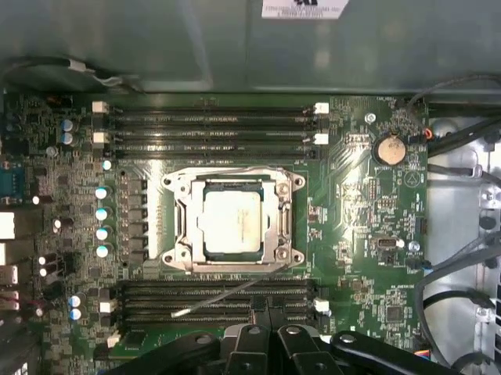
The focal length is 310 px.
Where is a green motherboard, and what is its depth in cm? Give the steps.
Pixel: (348, 154)
Edge pixels: (40, 233), (425, 233)
Apparent size = 425 − 40 = 385 px
Real size ≈ 28.2 cm
Depth = focal length × real size ÷ apparent size = 310 × 28.2 ÷ 385 = 22.7 cm
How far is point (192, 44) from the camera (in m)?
0.148
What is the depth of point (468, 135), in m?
0.236
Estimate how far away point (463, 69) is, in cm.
17.7
